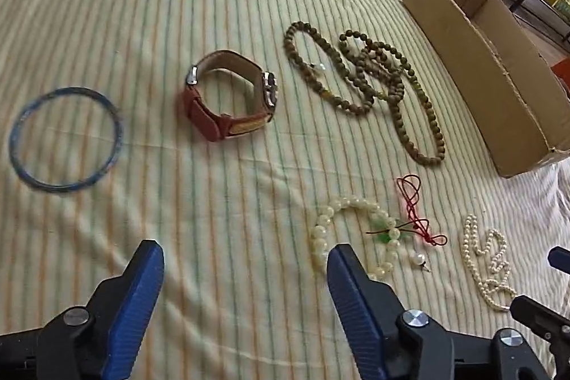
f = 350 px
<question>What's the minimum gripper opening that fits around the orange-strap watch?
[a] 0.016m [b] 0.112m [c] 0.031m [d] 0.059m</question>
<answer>d</answer>
